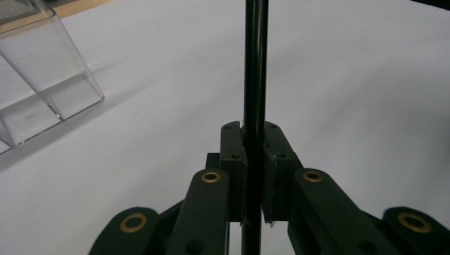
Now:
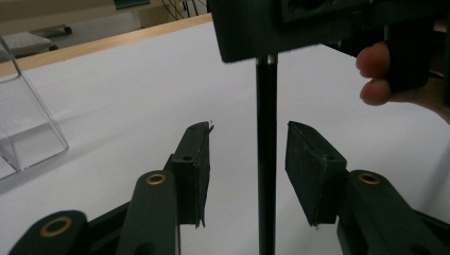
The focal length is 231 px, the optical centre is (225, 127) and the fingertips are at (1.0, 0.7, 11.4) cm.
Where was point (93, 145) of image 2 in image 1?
[129, 93]
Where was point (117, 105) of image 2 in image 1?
[143, 54]
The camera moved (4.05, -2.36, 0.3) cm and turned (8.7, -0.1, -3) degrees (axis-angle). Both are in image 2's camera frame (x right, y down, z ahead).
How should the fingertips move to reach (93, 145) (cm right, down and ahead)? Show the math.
Match in image 1: (129, 93)
Lens distortion: small
Corrected for the turn = (129, 93) rotated by (-8.7, 0.1, 3) degrees = (132, 123)
Shift in x = 132 - 93 = 39 px
Pixels from centre = 132 - 225 = -93 px
Depth = (focal length · move right - pixels from centre · move ahead) / shift = (231 · 4.05 - (-93) · 0.3) / 39 = (935.55 - (-27.9)) / 39 = 963.45 / 39 = 24.7 cm
Right of the camera = (x - centre x) · depth / focal length = (93 - 225) · 24.7 / 231 = -14.1 cm
Down from the camera = (y - centre y) · depth / focal length = (145 - 127) · 24.7 / 231 = 1.9 cm
Offset = (right, down, depth) - fingertips = (-14.1, 1.9, 24.7) - (1.0, 0.7, 11.4) = (-15.1, 1.2, 13.3) cm
Between the fingers? no
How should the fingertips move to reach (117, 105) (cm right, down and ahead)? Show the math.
Match in image 1: (143, 54)
Lens distortion: small
Corrected for the turn = (143, 54) rotated by (-8.7, 0.1, 3) degrees = (149, 87)
Shift in x = 149 - 117 = 32 px
Pixels from centre = 149 - 225 = -76 px
Depth = (focal length · move right - pixels from centre · move ahead) / shift = (231 · 4.05 - (-76) · 0.3) / 32 = (935.55 - (-22.8)) / 32 = 958.35 / 32 = 29.9 cm
Right of the camera = (x - centre x) · depth / focal length = (117 - 225) · 29.9 / 231 = -14.0 cm
Down from the camera = (y - centre y) · depth / focal length = (105 - 127) · 29.9 / 231 = -2.8 cm
Offset = (right, down, depth) - fingertips = (-14.0, -2.8, 29.9) - (1.0, 0.7, 11.4) = (-15.0, -3.5, 18.5) cm
Between the fingers? no
